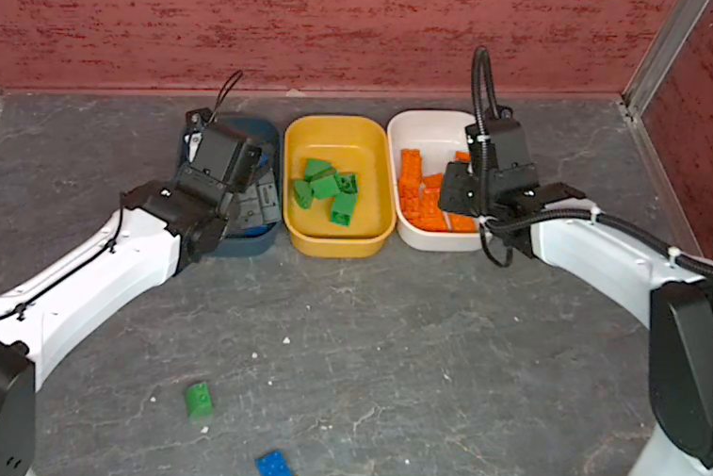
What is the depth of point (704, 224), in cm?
109.2
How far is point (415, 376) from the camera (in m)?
0.915
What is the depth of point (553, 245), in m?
0.660
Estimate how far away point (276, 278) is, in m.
1.008
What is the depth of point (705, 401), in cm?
48.2
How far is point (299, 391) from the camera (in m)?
0.900
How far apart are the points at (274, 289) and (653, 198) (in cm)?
63.9
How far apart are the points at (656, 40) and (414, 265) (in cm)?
58.6
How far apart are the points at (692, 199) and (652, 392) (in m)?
0.710
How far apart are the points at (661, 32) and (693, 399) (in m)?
0.834
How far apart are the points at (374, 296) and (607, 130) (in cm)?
54.1
